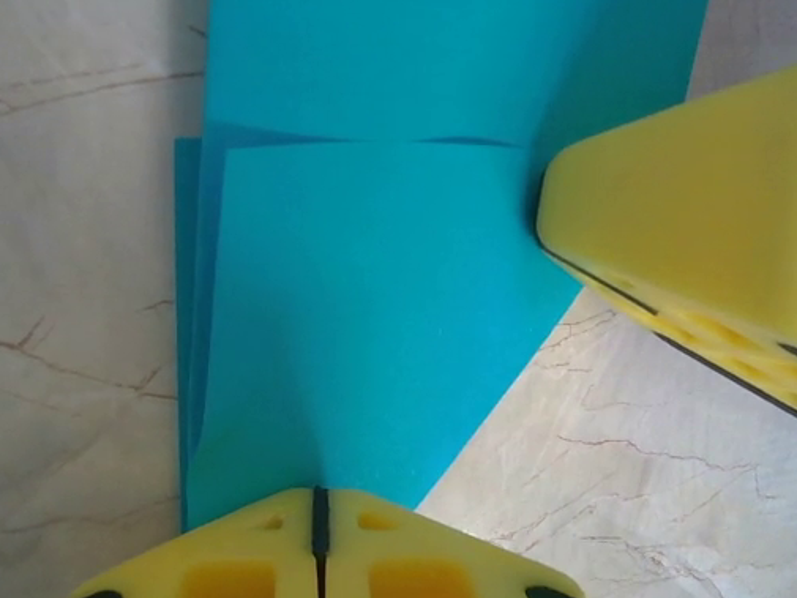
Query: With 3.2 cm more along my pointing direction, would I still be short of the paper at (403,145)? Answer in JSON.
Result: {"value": false}
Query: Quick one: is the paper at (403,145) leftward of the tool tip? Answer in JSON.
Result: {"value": false}
